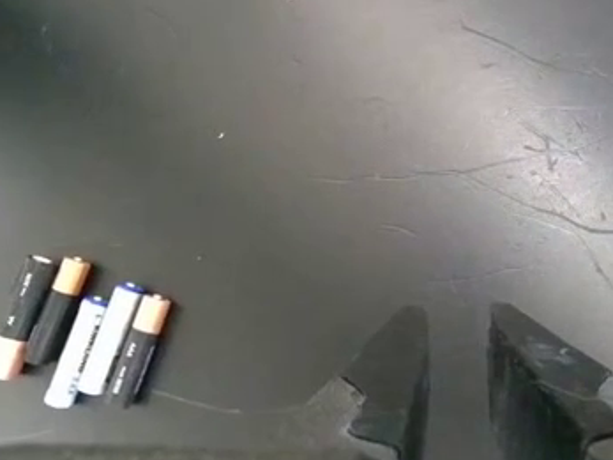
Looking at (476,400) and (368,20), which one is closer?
(476,400)

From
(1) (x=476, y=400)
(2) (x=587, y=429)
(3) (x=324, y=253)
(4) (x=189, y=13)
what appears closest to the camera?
(2) (x=587, y=429)

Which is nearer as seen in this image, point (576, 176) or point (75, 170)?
point (576, 176)

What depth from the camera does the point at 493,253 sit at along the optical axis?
0.206 metres

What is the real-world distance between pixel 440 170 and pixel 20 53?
8.07 inches

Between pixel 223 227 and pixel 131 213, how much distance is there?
43 millimetres

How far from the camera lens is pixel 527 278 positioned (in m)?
0.200

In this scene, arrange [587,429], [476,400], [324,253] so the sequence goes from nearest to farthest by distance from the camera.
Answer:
[587,429] → [476,400] → [324,253]

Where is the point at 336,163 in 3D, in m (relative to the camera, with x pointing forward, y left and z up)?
(0.231, -0.013, 0.027)

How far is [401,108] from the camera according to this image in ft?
0.742

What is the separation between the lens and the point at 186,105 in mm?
257

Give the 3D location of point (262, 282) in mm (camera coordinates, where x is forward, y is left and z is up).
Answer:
(232, 16, -21)

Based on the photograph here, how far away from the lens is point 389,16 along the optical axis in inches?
9.23

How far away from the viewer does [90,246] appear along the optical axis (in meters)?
0.259

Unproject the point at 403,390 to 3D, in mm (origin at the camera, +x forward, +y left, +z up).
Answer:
(70, -12, -20)

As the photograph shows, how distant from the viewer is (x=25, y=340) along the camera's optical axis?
24.9cm

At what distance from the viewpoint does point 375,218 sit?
0.729 ft

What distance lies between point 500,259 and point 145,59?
177mm

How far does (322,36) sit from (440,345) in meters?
0.136

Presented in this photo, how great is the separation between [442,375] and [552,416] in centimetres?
14.5

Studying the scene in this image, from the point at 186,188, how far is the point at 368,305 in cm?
9.2

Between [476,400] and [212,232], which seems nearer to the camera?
[476,400]

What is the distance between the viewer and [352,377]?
75 millimetres
